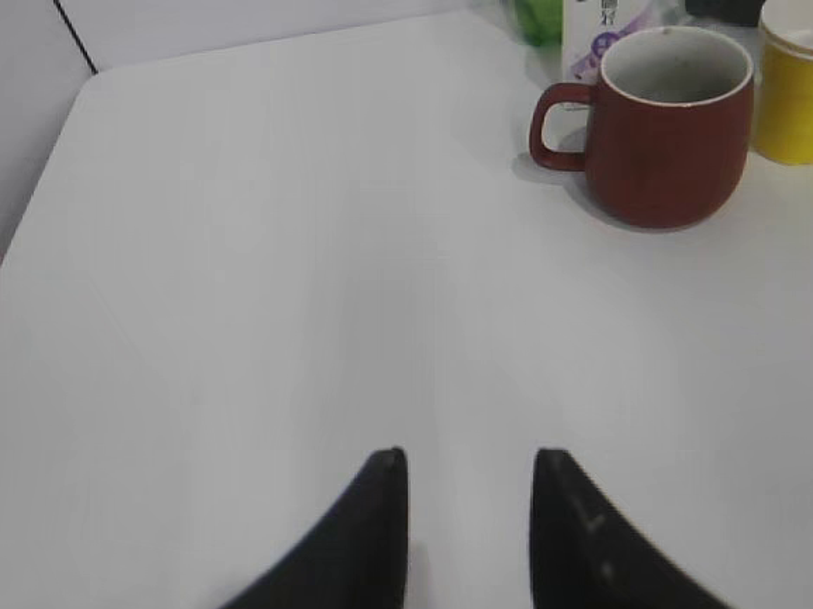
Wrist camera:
Q: Before the grasp: does the cup seen at (698, 130) fit within a 0.06 m grip aperture?
A: no
